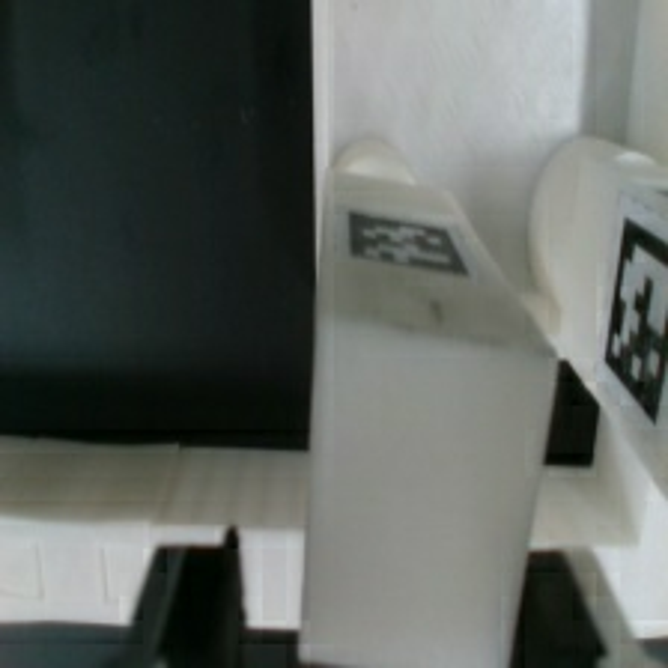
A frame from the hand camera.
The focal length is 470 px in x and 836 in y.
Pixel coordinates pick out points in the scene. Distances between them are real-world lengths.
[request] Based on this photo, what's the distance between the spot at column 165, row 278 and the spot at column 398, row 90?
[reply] approx 0.084 metres
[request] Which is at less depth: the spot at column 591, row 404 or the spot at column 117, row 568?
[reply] The spot at column 117, row 568 sits closer.
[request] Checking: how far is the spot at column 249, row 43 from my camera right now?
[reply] That's 0.145 metres.
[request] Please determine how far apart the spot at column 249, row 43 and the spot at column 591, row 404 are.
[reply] roughly 0.136 metres
